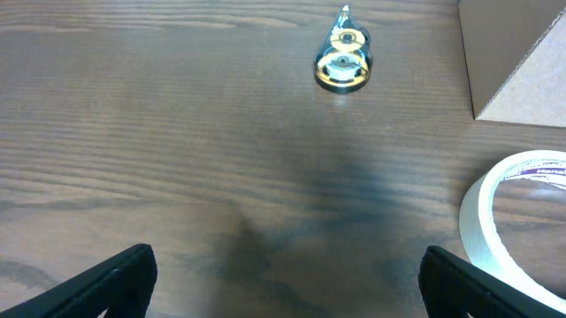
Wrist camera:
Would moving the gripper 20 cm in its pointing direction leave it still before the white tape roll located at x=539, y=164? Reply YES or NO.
NO.
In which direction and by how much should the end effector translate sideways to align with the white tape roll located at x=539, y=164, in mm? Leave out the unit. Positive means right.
150
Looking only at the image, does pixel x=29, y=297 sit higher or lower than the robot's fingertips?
Lower.
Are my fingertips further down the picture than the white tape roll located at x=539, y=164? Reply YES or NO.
YES.
